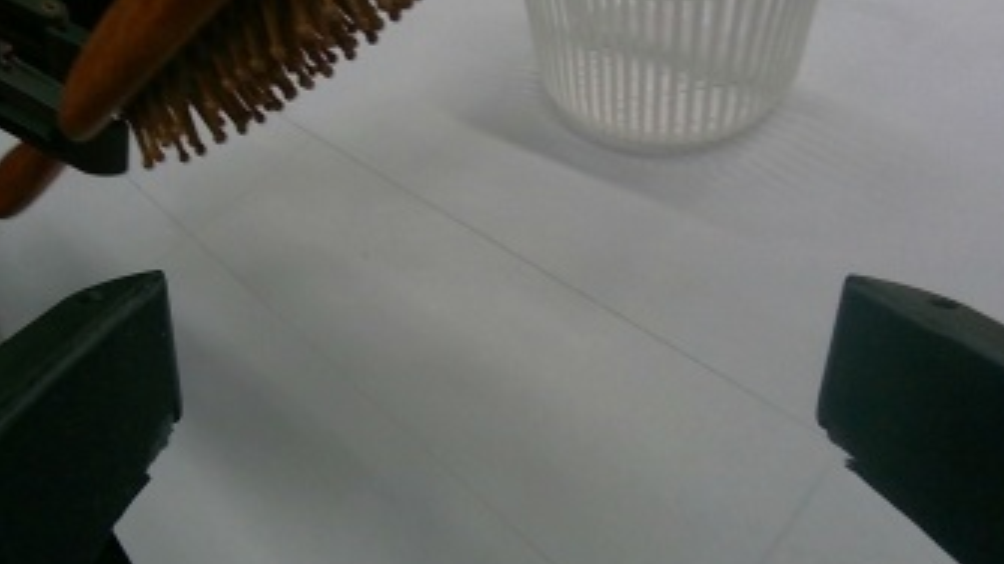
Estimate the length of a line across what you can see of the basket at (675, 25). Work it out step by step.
Real span ≈ 11.7 cm
Edges: (531, 27), (807, 27)
Span in pixels = 807 − 531 = 276 px
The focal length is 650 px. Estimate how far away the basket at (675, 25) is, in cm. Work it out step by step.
Distance from the camera = focal length × real span / span in pixels = 650 × 11.7 / 276 = 27.6 cm
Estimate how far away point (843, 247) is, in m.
0.26
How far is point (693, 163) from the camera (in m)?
0.31
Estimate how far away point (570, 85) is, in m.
0.32
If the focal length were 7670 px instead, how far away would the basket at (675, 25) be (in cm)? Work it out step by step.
Distance from the camera = focal length × real span / span in pixels = 7670 × 11.7 / 276 = 325.1 cm
